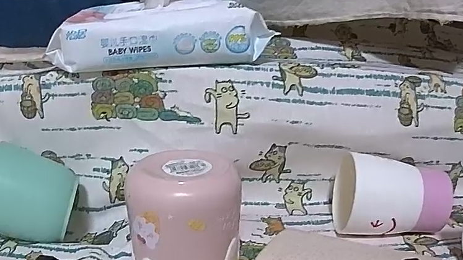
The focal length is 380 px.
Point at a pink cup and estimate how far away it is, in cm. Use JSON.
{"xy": [181, 195], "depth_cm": 23.5}
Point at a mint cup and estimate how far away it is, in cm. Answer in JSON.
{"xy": [26, 198], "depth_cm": 30.7}
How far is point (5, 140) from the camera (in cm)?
35.9
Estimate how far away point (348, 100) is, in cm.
36.5
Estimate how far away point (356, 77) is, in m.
0.368
